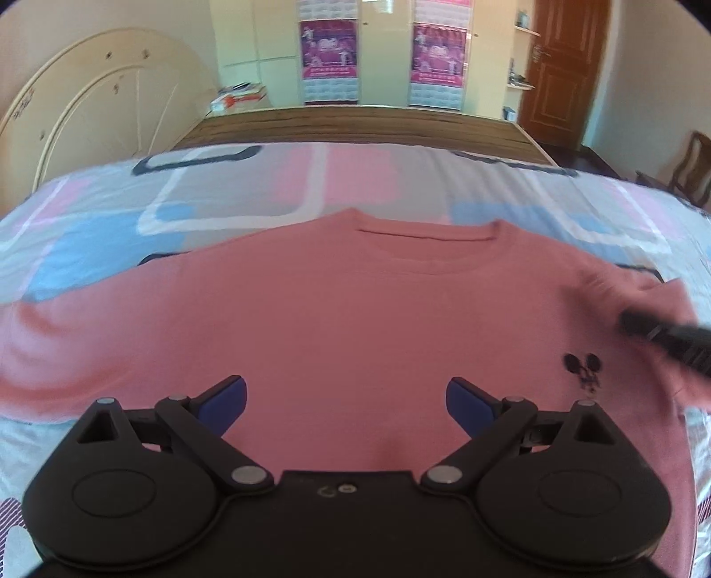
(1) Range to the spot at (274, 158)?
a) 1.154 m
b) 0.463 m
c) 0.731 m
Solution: b
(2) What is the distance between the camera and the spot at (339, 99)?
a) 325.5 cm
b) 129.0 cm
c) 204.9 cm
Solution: c
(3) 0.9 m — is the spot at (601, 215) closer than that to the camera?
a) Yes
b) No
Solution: a
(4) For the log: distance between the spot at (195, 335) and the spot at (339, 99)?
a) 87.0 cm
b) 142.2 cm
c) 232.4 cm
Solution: c
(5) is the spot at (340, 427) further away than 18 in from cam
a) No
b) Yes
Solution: a
